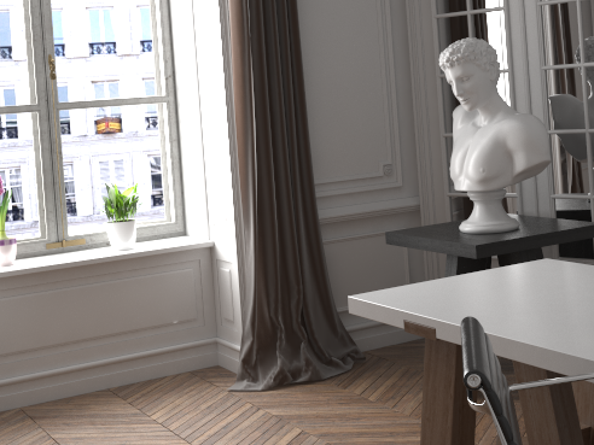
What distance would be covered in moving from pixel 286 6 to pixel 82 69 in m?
3.57

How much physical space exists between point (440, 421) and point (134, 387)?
104 inches

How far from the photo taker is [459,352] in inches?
132

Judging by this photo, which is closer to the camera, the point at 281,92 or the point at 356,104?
the point at 281,92

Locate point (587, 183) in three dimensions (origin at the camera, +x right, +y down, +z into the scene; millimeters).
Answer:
(1459, -188, 5279)

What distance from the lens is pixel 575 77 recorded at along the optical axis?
5237mm

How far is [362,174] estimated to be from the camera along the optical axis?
601cm

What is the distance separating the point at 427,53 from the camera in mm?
5919

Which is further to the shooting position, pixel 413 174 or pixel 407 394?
pixel 413 174

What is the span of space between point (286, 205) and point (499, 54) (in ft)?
4.53

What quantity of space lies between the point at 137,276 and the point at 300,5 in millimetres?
1694

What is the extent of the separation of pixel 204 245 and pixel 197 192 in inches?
12.8

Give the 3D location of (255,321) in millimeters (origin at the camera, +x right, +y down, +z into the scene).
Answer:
(-206, 497, 5576)

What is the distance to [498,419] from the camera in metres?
2.02

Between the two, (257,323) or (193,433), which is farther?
(257,323)

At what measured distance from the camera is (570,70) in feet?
17.2

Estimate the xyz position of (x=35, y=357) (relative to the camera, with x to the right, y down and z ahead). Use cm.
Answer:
(-130, 67, 564)

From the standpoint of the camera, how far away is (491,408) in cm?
202

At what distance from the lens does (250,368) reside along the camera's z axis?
5592 millimetres

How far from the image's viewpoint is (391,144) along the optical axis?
6089 mm

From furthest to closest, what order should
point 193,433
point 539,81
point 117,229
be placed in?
point 117,229, point 539,81, point 193,433

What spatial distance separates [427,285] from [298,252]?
6.26ft

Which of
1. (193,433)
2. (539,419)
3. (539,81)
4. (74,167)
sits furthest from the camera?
(74,167)
